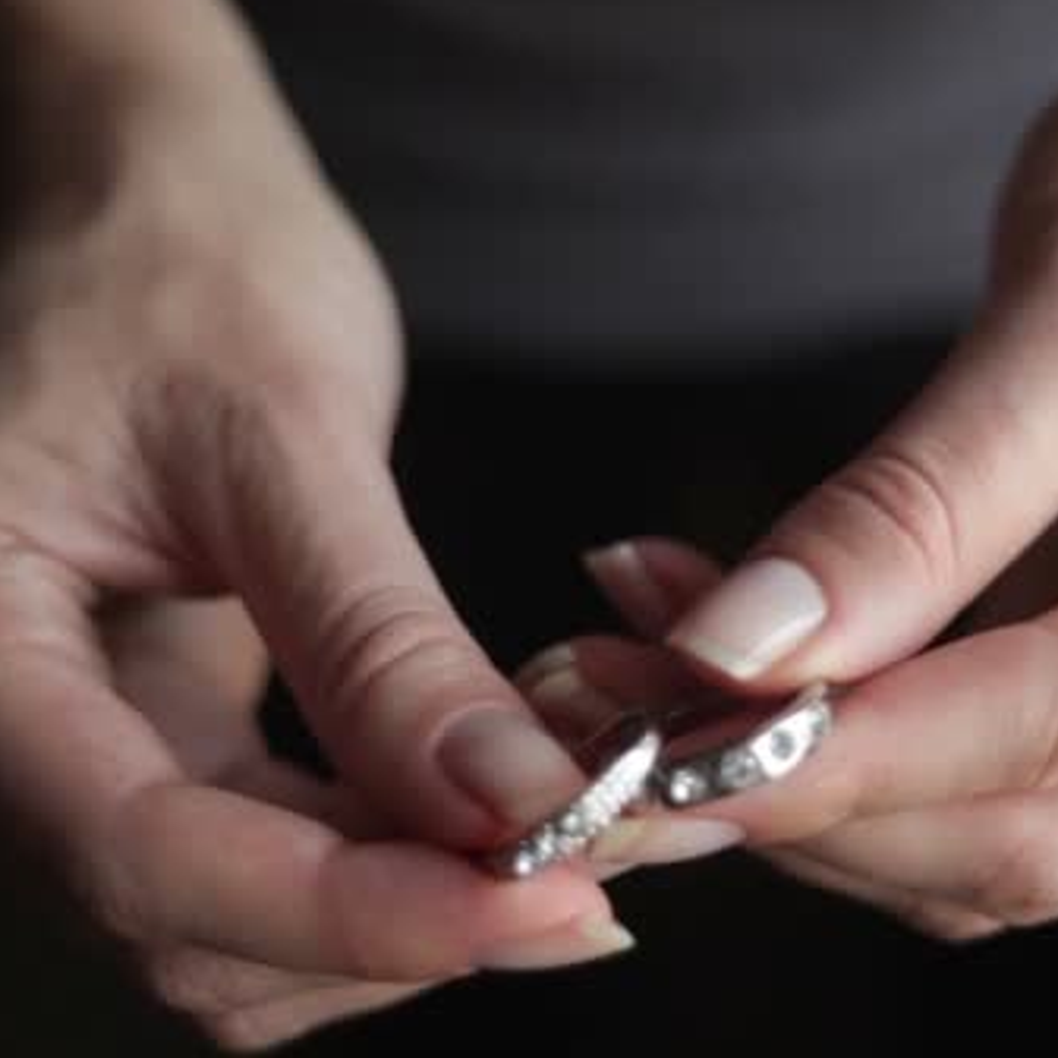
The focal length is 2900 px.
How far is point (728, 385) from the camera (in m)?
0.415
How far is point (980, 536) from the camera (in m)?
0.308
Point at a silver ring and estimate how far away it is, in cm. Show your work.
Location: (750, 754)
Opposite edges: (662, 798), (832, 710)
Apparent size = sqrt((832 - 662)^2 + (798 - 710)^2) = 191 px
True size ≈ 1.9 cm
Distance = focal length * true size / apparent size = 2900 * 1.9 / 191 = 28.8 cm
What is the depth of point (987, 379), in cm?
31.6
